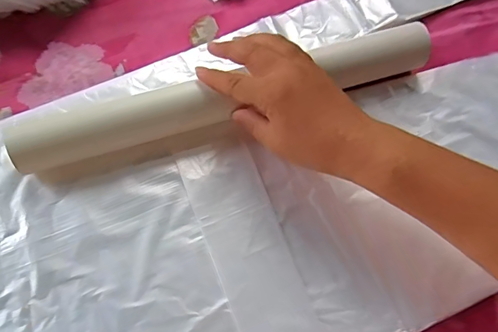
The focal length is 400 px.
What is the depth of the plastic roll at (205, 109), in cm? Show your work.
Opposite edges: (9, 159), (430, 52)
Physical size: about 36.4 cm
Size in the image = sqrt((430 - 9)^2 + (159 - 52)^2) = 434 px
Distance = focal length * physical size / size in the image = 400 * 36.4 / 434 = 33.5 cm
